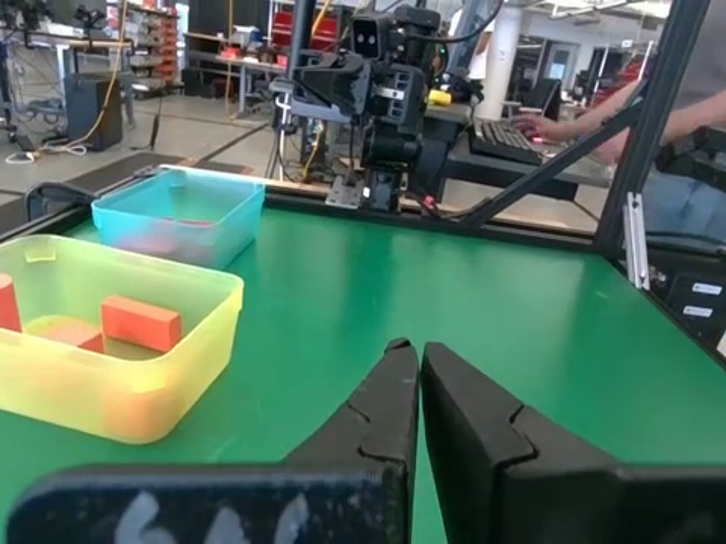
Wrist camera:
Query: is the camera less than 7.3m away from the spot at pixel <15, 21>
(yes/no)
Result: yes
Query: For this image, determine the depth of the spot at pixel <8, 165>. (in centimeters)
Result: It's roughly 284.9cm from the lens.
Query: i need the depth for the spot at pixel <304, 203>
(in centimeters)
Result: Around 80.3cm.
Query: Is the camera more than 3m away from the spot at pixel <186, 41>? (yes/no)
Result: yes
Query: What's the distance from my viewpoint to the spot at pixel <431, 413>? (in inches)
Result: Depth: 3.6in.
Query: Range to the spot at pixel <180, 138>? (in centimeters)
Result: It's roughly 348.8cm from the lens.
